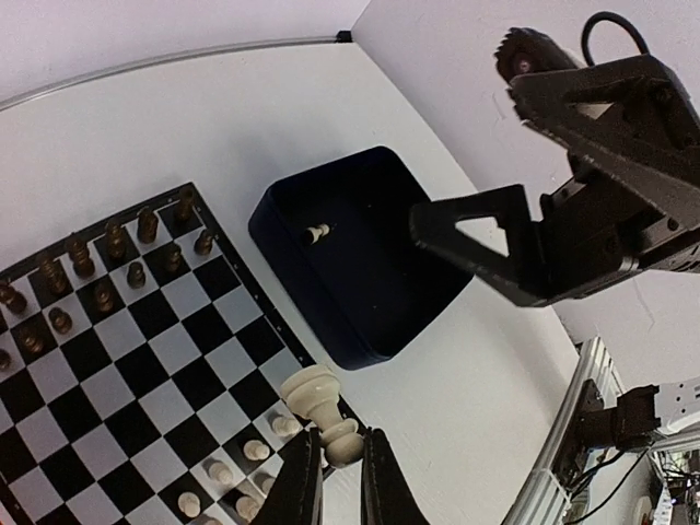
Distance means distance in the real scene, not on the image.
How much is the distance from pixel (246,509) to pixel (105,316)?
approx. 17.8 cm

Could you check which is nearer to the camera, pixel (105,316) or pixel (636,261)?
pixel (636,261)

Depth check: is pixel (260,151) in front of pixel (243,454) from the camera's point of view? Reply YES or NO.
NO

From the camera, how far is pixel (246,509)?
approx. 22.4 cm

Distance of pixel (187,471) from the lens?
approx. 22.4 cm

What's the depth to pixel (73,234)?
approx. 24.9 cm

